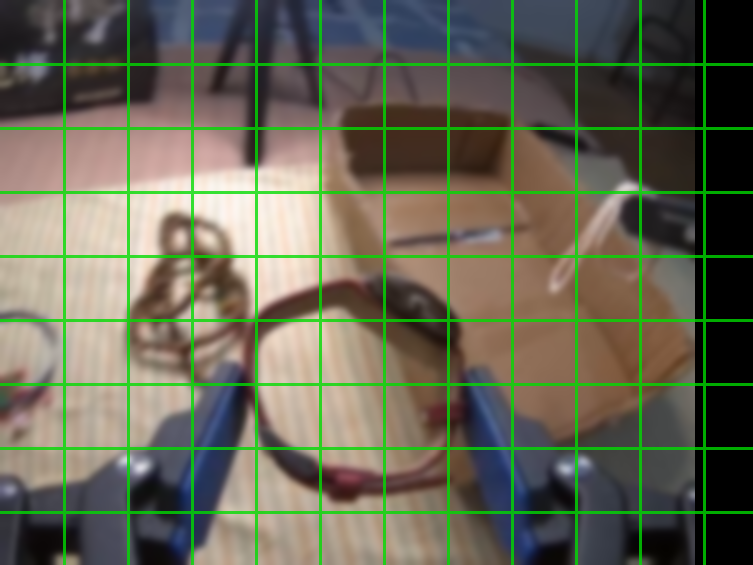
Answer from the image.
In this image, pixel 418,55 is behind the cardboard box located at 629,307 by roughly 29 centimetres.
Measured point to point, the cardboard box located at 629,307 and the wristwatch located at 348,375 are 20 centimetres apart.
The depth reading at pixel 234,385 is 11 centimetres.
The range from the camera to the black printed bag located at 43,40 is 32 centimetres.
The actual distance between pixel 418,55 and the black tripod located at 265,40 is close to 31 centimetres.
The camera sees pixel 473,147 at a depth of 38 centimetres.
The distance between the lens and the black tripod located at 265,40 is 33 centimetres.
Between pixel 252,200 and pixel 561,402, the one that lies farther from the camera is pixel 252,200.
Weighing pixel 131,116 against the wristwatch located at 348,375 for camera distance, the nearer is the wristwatch located at 348,375.
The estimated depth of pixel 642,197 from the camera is 16 centimetres.
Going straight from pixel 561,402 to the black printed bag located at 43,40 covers 51 centimetres.
